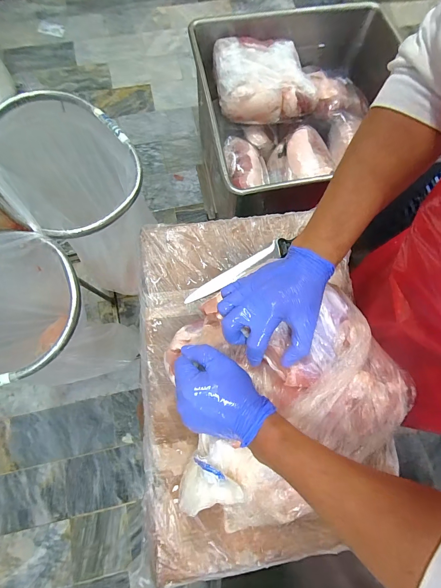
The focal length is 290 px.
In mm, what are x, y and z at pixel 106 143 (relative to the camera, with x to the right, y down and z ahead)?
(-267, -353, 685)

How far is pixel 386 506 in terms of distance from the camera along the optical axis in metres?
0.24

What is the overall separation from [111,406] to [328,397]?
40.11 inches

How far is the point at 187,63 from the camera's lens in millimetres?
1638

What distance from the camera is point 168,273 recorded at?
557 mm

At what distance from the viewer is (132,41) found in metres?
1.61

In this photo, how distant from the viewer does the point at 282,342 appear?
39.1cm

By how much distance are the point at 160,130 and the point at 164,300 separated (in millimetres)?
1329

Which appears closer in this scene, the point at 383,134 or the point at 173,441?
the point at 383,134

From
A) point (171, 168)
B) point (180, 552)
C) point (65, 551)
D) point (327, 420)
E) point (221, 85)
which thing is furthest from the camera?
point (171, 168)

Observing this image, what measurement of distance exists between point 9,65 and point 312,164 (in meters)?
1.67

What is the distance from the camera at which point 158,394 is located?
0.49 meters

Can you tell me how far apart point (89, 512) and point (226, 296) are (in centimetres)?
113.7

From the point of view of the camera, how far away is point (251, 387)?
33.3 cm

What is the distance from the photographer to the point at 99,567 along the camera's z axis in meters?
1.00

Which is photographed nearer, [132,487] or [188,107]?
[132,487]

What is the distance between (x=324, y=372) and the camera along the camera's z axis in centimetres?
35.9

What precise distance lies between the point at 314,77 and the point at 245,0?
4.314 ft

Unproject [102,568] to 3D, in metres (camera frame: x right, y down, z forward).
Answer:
(-0.407, 0.941, 1.002)

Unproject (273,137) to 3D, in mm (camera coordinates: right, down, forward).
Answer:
(183, -540, 1009)

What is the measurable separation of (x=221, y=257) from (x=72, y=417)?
3.209ft

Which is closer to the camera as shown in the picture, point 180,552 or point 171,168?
point 180,552

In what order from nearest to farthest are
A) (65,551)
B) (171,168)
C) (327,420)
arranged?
(327,420), (65,551), (171,168)
